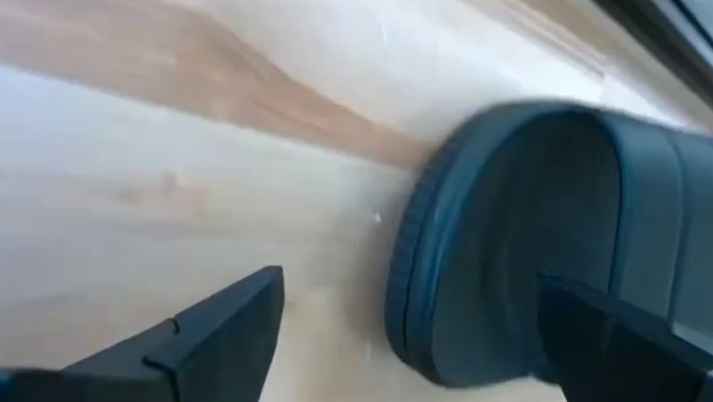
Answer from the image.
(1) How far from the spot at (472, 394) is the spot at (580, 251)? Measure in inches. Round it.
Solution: roughly 3 in
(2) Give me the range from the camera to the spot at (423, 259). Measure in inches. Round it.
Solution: roughly 4 in
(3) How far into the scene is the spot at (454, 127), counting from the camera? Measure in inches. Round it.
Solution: roughly 6 in
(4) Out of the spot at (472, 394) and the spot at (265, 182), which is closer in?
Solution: the spot at (265, 182)
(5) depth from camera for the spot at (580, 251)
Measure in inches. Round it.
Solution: roughly 5 in
